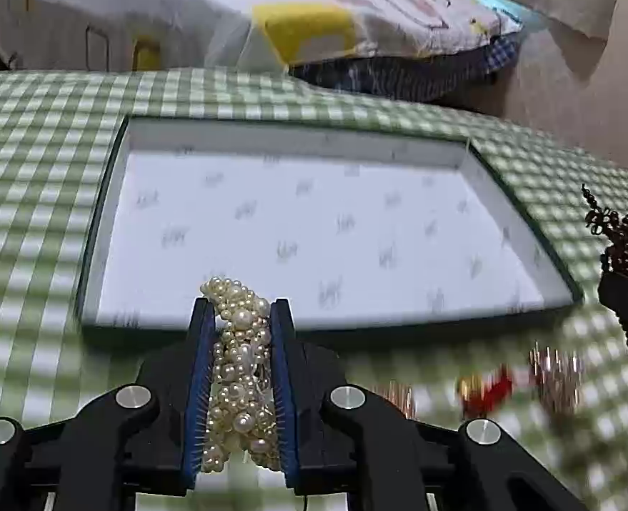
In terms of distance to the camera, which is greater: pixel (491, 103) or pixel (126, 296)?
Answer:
pixel (491, 103)
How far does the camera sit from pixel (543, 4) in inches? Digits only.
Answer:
52.9
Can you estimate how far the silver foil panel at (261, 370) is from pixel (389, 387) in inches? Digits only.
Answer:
no silver foil panel in view
